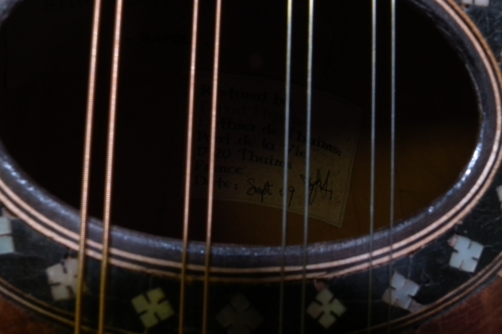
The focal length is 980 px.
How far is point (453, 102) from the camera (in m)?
0.145
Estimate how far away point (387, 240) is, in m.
0.121
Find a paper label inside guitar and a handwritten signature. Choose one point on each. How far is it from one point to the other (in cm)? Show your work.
Paper label inside guitar: at (265, 145), depth ≈ 15.8 cm
Handwritten signature: at (319, 187), depth ≈ 15.7 cm
Difference across the image ≈ 1.1 cm
Depth difference = 15.8 − 15.7 = 0.1 cm
Total distance = √(difference across the image² + depth difference²) = √(1.1² + 0.1²) = 1.1 cm
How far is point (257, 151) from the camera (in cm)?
15.8
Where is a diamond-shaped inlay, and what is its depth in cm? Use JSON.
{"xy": [63, 279], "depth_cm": 11.4}
